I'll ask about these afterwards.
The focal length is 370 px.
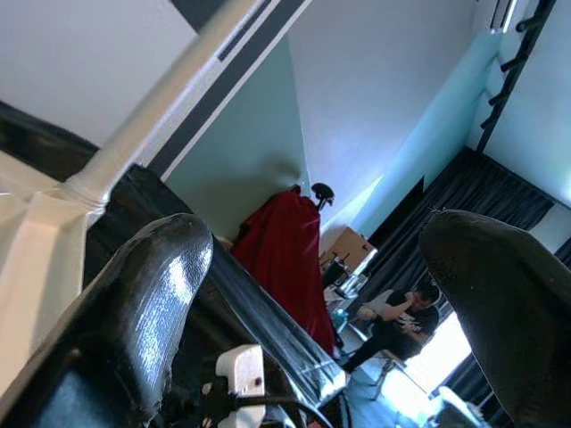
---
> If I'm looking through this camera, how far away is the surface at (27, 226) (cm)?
37.4 centimeters
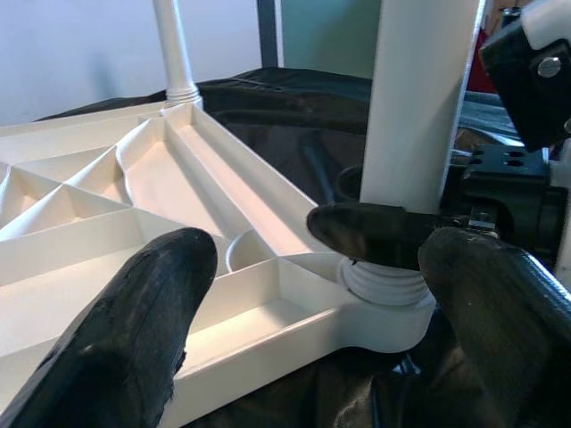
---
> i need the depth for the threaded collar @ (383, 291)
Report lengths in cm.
18.0 centimeters
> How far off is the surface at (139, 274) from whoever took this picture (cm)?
7.0 centimeters
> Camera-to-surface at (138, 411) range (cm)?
6.3 centimeters
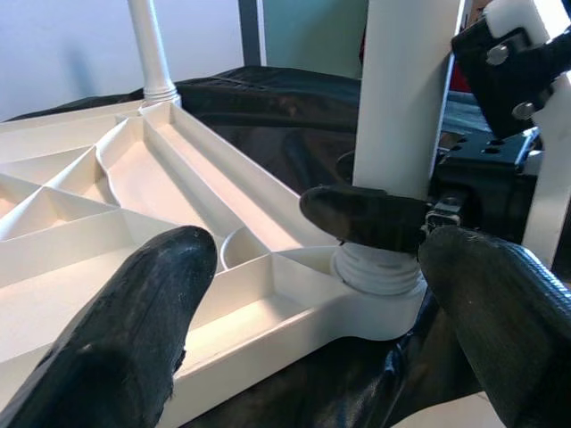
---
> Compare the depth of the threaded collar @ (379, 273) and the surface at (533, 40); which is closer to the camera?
The surface at (533, 40)
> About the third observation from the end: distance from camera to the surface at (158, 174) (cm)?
96.6 centimeters
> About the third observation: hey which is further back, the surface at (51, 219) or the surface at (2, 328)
The surface at (51, 219)
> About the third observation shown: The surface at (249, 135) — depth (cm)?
43.6 centimeters
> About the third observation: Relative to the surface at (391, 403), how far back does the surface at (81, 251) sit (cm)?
6.3 centimeters
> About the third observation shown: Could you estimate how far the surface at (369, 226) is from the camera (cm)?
16.9 centimeters
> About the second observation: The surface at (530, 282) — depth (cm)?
6.6 centimeters
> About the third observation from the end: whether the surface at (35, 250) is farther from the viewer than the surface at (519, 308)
Yes
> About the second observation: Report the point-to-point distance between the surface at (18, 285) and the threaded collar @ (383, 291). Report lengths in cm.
22.0 centimeters
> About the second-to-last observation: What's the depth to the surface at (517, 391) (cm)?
6.5 centimeters
